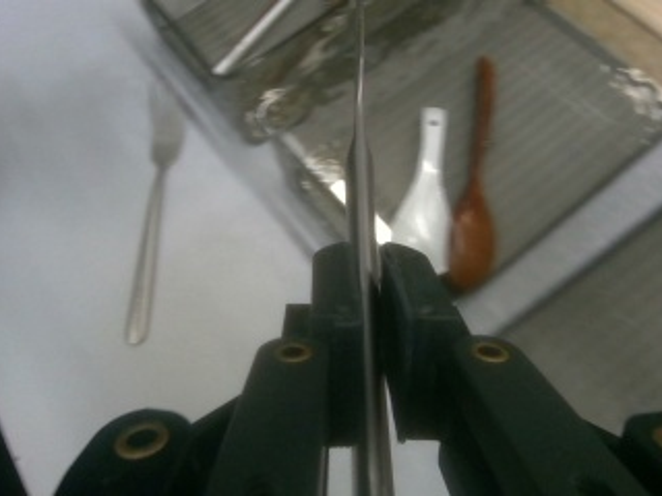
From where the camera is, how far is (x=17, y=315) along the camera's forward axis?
1.000 ft

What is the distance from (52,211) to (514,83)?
1.170 ft

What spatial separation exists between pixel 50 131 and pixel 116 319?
171mm

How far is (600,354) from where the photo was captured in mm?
270

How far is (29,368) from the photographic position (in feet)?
0.959

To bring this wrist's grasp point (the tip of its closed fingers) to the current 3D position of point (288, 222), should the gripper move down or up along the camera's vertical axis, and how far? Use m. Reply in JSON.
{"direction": "up", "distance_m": 0.025}

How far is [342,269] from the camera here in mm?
87

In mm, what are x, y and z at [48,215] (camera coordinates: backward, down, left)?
(-329, -24, 209)

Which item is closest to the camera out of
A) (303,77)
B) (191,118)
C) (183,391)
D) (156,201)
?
(183,391)

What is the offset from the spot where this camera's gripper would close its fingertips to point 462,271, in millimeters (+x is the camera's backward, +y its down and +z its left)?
(-157, 8, -71)

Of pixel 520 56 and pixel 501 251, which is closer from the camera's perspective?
pixel 501 251

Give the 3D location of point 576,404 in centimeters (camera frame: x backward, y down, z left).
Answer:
(-26.3, 9.1, -14.3)

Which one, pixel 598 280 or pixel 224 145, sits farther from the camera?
pixel 224 145

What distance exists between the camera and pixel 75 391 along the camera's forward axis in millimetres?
286

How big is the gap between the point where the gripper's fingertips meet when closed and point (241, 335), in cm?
19.7

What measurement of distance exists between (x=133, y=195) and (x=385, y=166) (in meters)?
0.186

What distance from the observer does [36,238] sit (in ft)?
1.060

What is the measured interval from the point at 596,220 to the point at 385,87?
17.4 cm

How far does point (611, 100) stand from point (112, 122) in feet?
1.237

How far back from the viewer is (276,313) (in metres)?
0.294

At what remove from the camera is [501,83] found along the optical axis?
337 millimetres

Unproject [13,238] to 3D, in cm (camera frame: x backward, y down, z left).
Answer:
(-32.4, -0.7, 23.2)

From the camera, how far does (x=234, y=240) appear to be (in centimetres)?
31.3

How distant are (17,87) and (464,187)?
0.370 meters

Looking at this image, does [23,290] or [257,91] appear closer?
[257,91]

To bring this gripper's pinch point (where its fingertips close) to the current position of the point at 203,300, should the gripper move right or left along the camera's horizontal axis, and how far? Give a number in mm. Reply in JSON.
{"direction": "left", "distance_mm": 93}

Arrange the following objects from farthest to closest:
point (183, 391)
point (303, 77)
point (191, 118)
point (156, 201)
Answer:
point (191, 118), point (156, 201), point (303, 77), point (183, 391)
